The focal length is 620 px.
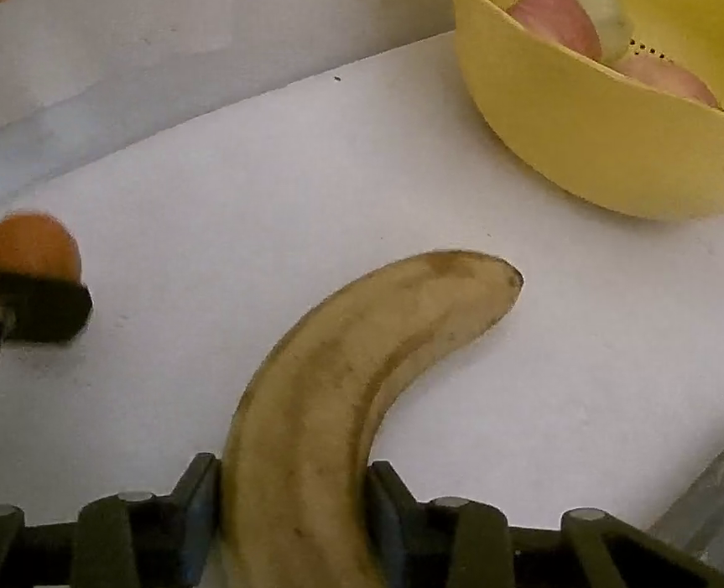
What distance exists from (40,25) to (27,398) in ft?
0.428

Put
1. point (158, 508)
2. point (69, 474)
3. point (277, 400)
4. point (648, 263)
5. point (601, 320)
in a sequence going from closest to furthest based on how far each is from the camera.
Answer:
point (158, 508), point (277, 400), point (69, 474), point (601, 320), point (648, 263)

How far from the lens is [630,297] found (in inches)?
9.20

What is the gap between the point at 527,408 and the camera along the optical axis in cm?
19.5

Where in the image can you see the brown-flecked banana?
(353, 360)

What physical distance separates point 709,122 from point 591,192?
74mm

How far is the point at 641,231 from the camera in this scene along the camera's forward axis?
0.260m

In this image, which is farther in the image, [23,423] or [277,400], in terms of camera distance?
[23,423]

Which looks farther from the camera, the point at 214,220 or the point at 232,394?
the point at 214,220

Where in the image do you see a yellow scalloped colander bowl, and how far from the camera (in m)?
(621,148), 0.213 m

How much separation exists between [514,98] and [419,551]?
191mm

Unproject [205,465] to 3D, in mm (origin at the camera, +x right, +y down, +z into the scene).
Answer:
(-32, 35, 122)

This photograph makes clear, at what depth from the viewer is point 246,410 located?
132 millimetres

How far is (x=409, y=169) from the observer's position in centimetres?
25.9

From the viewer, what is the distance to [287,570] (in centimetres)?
10.7

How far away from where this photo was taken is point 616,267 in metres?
0.243

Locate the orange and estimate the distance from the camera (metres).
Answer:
[28,242], 0.152 metres

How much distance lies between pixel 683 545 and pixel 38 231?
0.676 ft

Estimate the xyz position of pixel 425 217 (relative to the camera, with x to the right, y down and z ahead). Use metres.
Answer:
(0.025, -0.030, 0.242)

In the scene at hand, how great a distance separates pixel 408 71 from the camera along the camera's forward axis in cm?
30.8
